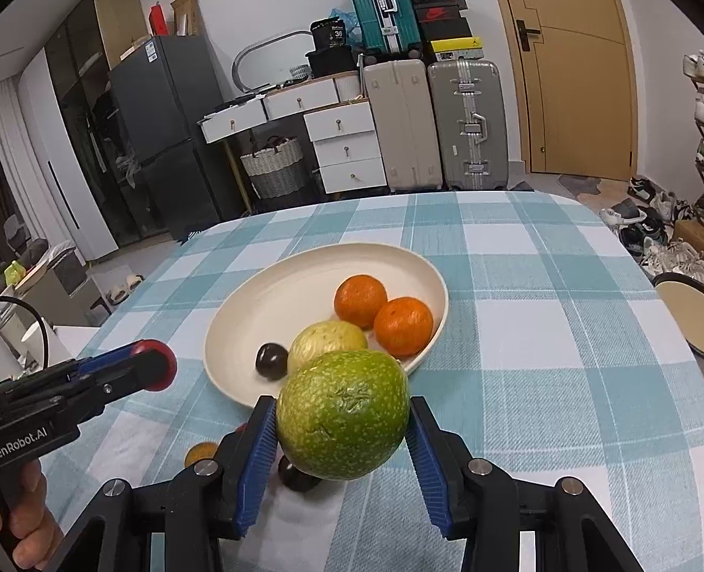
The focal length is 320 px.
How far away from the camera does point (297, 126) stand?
1872 mm

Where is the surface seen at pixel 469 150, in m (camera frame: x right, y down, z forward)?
(0.573, -0.681, 1.416)

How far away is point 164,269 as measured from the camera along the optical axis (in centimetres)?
48.3

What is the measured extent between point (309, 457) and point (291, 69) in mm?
2086

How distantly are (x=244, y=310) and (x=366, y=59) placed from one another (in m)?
1.57

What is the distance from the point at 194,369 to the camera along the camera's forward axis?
25.7 cm

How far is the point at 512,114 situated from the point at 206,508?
2.23 metres

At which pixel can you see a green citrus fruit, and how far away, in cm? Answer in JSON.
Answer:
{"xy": [343, 421], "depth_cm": 9.0}

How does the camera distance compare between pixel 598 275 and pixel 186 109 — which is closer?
pixel 598 275

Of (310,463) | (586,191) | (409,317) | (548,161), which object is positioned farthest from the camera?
(548,161)

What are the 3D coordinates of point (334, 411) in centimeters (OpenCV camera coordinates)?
(-0.5, 3.7, 9.1)

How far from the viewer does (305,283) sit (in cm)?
31.8

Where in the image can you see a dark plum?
[298,479]

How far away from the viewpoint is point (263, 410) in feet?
0.33

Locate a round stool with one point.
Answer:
[700,321]

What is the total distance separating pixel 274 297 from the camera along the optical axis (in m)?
0.31

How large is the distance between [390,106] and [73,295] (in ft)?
6.07

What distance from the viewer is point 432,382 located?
0.20 metres

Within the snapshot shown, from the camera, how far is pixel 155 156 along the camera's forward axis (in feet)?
5.70
